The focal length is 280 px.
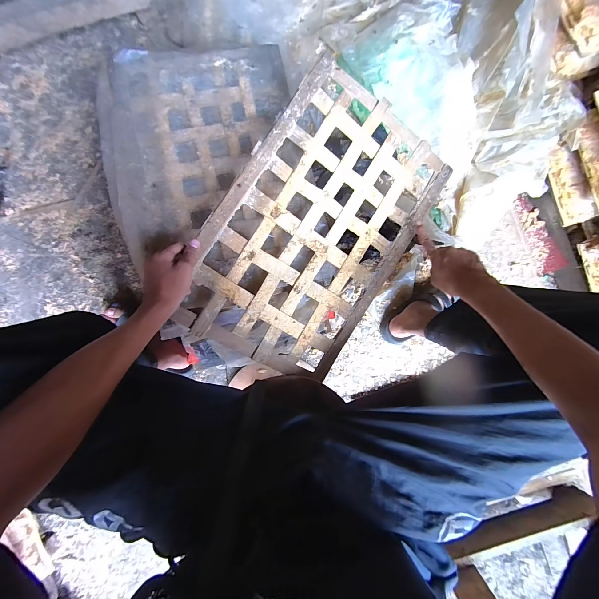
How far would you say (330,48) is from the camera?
67.1cm

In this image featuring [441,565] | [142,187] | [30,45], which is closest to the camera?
[441,565]

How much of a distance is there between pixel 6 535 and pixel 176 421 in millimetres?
633

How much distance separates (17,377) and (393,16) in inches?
36.80

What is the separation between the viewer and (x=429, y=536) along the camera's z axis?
34.5 cm

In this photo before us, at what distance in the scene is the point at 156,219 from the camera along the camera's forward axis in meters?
0.497

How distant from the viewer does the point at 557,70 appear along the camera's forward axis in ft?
1.955

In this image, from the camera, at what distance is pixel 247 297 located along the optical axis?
0.488 metres

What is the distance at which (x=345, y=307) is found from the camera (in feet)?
1.793

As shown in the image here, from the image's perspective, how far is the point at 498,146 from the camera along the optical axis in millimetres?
662

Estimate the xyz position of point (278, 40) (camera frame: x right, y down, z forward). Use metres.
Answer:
(-0.052, -0.644, 0.692)

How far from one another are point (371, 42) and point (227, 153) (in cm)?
43.7

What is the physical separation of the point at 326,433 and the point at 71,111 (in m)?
1.033

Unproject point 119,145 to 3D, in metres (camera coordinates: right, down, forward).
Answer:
(-0.325, -0.278, 0.503)

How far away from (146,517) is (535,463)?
1.501 ft

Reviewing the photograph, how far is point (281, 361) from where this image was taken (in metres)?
0.519

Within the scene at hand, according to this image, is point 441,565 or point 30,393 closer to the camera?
point 30,393

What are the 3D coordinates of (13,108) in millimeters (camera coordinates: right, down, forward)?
(-764, -509, 742)

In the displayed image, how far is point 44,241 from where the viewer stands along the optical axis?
0.756m

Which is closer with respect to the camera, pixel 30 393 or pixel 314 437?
pixel 30 393

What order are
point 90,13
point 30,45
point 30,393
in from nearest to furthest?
1. point 30,393
2. point 90,13
3. point 30,45

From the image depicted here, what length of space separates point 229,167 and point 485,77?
64.3 centimetres
